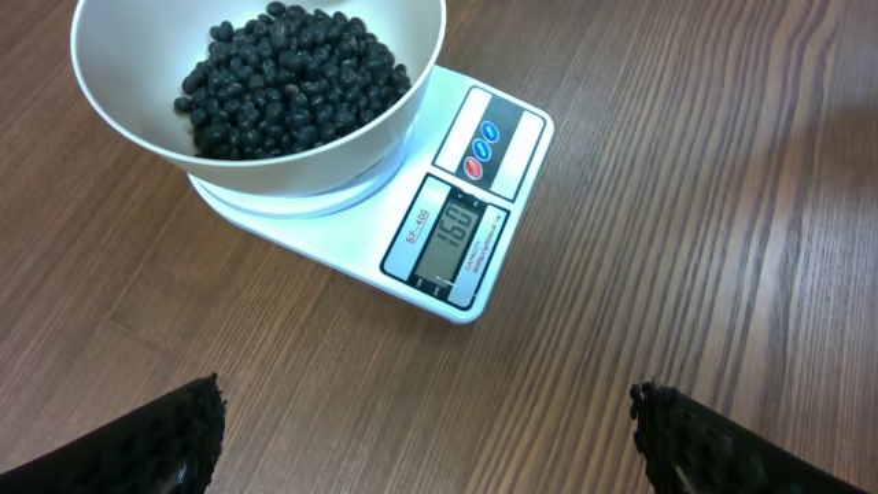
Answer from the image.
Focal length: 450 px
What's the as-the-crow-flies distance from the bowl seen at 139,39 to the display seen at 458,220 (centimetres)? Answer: 19.4
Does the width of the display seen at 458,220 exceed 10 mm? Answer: yes
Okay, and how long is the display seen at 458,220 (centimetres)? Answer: 5.0
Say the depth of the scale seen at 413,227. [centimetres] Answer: 25.7
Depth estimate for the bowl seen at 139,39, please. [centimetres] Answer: 23.0
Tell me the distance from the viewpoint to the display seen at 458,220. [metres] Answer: 0.263
